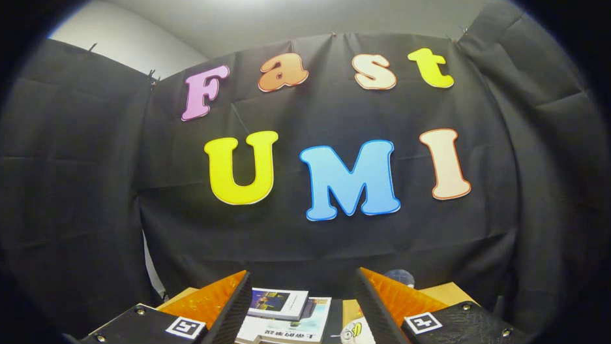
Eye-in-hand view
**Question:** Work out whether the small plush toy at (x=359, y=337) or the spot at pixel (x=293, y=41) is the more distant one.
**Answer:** spot at pixel (x=293, y=41)

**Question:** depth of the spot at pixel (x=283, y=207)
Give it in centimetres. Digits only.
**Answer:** 80.4

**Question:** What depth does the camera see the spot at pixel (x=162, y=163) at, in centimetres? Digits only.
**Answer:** 92.4

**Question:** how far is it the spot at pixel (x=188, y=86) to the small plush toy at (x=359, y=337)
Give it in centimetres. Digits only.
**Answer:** 144.8

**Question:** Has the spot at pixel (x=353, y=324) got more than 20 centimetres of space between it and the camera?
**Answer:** Yes

